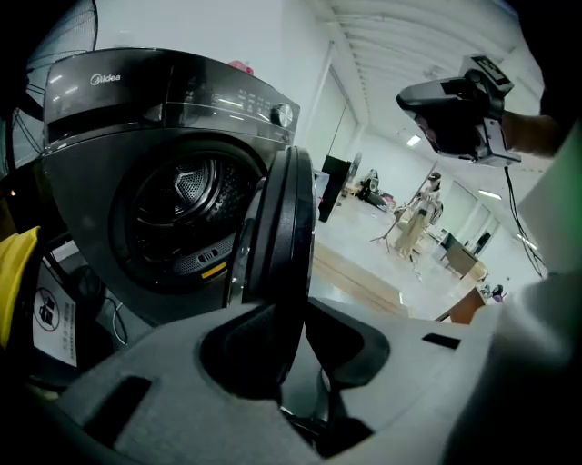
How far is the spot at pixel (369, 184) from where the picture was taken (metres)? Roughly is fine. Leave out the unit.
Answer:
4.2
How far is the spot at pixel (386, 276) from where the picture was taken (metres)? Roughly is fine. Leave out the unit.
Answer:
1.5
How far is the spot at pixel (384, 295) from where the picture was taken (metres)? Roughly is fine. Leave out the unit.
Answer:
1.2
How far is the spot at pixel (391, 227) from where the picture was taken (metres)? Roughly is fine. Leave out the unit.
Answer:
2.0
How far is the spot at pixel (352, 217) from where the picture was taken (metres)? Roughly is fine. Leave out the unit.
Answer:
2.9
How far is the spot at pixel (316, 128) from where the picture was taken (metres)? Roughly is fine. Leave out the unit.
Answer:
2.2
